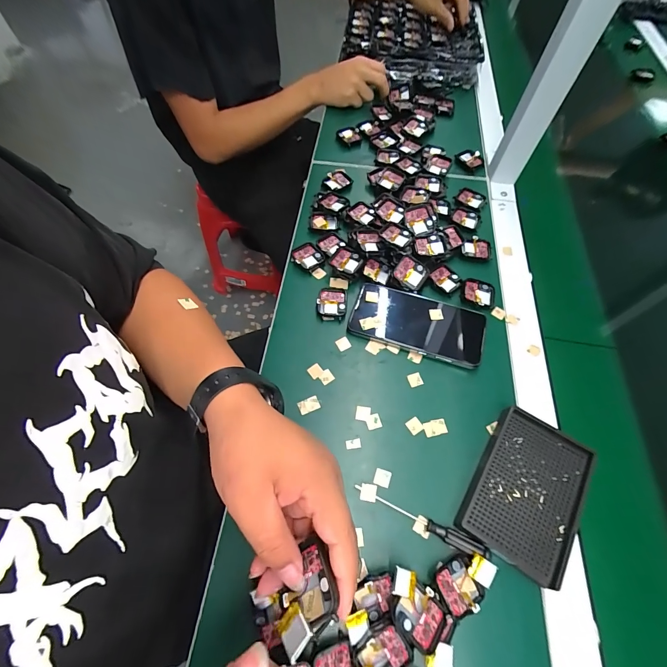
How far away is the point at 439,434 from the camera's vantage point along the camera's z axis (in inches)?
14.54

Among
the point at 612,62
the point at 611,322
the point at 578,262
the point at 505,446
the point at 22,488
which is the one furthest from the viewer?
the point at 612,62

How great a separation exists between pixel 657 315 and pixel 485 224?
1.873 ft

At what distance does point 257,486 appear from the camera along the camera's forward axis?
21.4 cm

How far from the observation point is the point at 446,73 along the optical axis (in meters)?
0.68

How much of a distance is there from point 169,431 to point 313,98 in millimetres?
639

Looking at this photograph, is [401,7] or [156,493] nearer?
[156,493]

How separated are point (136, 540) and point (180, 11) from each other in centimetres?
76.7

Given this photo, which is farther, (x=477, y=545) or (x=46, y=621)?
(x=477, y=545)

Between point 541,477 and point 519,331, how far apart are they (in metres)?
0.18

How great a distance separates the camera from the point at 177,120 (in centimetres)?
65.2

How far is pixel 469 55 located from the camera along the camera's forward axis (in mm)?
671

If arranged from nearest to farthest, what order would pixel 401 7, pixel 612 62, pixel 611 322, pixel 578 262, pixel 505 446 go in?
pixel 505 446, pixel 578 262, pixel 401 7, pixel 611 322, pixel 612 62

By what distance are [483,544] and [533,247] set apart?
0.42 meters

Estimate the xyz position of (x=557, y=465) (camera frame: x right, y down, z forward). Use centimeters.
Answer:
(22.6, 13.3, 34.1)

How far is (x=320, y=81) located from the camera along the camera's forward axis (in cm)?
64.5

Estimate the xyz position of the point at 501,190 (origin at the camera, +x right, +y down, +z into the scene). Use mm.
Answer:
(273, -233, 551)

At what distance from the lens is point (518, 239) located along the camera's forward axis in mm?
512

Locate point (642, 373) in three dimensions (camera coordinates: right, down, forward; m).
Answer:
(0.754, 0.098, 0.825)

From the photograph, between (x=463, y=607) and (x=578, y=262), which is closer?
(x=463, y=607)

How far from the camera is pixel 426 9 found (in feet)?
2.40

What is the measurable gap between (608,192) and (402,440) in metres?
1.63

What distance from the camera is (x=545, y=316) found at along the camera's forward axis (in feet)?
1.51
